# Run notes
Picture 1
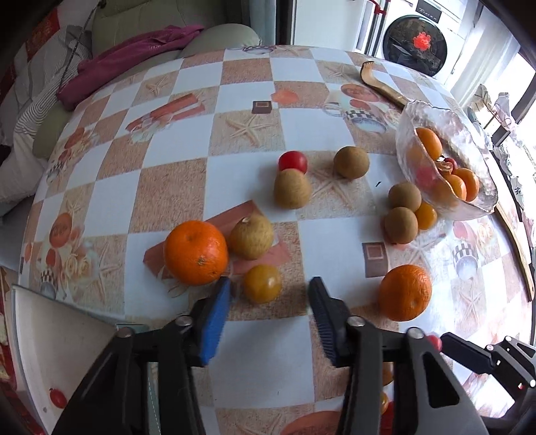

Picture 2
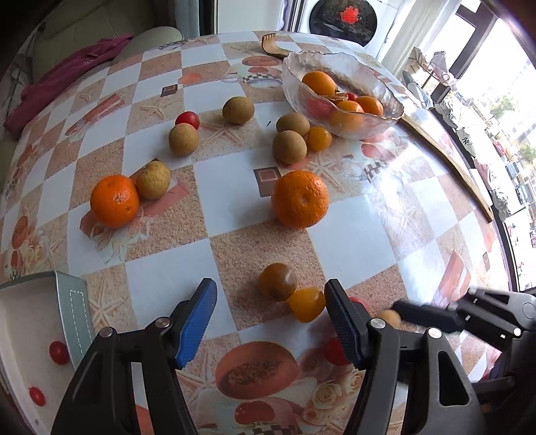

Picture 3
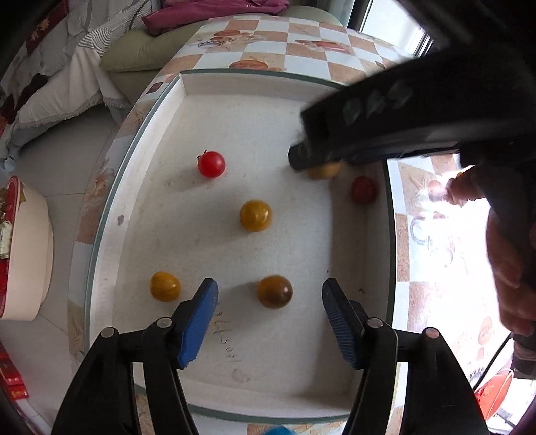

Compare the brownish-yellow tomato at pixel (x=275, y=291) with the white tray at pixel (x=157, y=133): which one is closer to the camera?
The brownish-yellow tomato.

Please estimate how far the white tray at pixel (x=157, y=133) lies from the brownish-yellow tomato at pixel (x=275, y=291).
177 mm.

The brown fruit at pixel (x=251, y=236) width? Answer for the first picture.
28 mm.

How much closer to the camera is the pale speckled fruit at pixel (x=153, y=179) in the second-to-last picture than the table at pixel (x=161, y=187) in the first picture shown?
32 mm.

